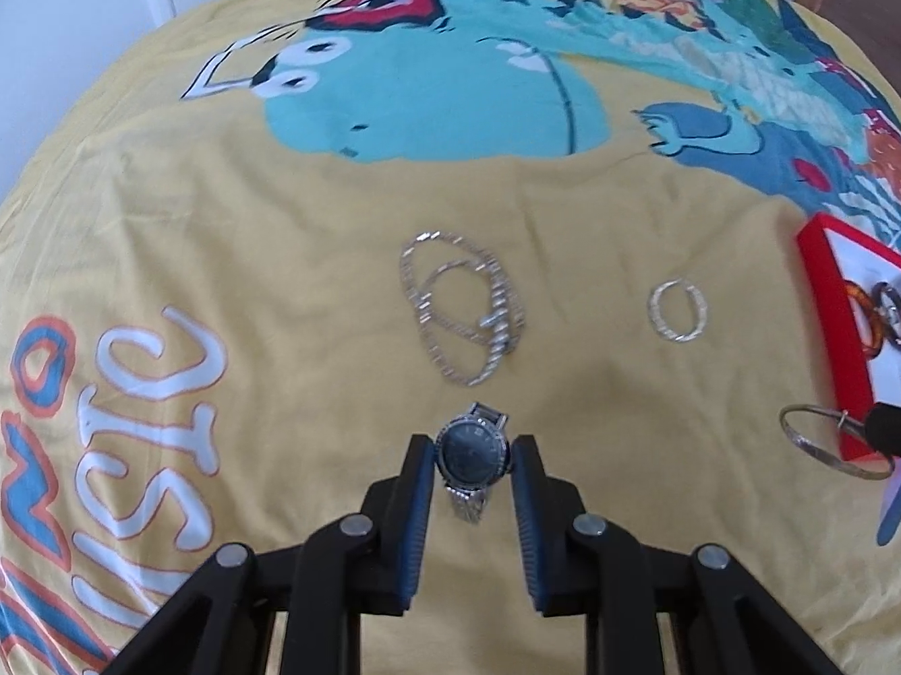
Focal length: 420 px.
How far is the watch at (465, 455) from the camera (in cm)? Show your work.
True size ≈ 2.1 cm
Edges: (436, 438), (501, 477)
Size in pixels = √((501 − 436)² + (477 − 438)²) = 76 px
Distance = focal length × true size ÷ size in pixels = 420 × 2.1 ÷ 76 = 11.6 cm
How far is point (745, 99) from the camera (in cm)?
37.8
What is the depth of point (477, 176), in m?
0.265
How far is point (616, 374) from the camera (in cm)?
21.8
